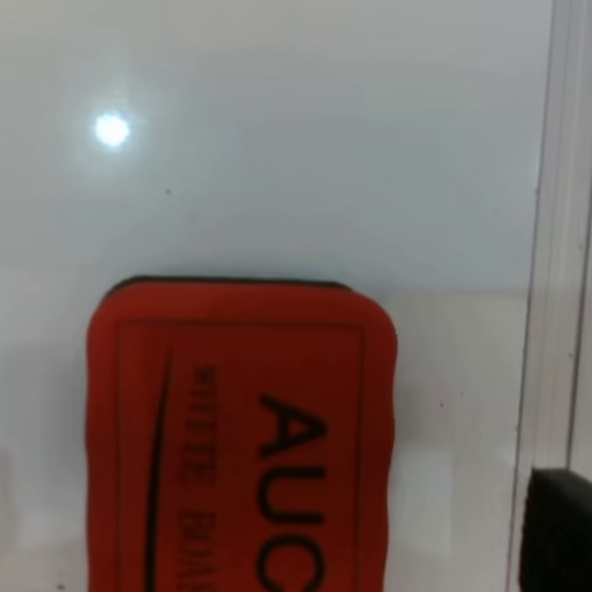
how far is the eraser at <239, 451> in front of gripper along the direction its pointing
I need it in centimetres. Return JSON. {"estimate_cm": 3.5}
